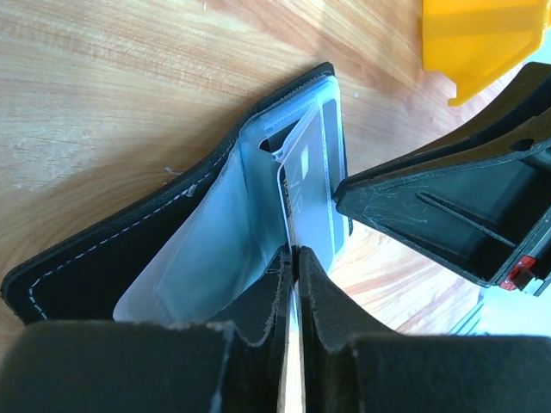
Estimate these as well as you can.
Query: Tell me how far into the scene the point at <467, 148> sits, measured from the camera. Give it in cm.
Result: Depth: 16.7 centimetres.
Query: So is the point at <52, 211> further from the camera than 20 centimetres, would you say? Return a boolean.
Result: False
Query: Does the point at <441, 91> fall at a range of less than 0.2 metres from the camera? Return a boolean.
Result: False
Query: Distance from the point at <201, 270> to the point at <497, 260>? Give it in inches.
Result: About 5.1 inches apart.
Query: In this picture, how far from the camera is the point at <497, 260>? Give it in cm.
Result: 16.1 centimetres or so.
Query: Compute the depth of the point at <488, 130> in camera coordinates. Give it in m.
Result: Depth: 0.165 metres.
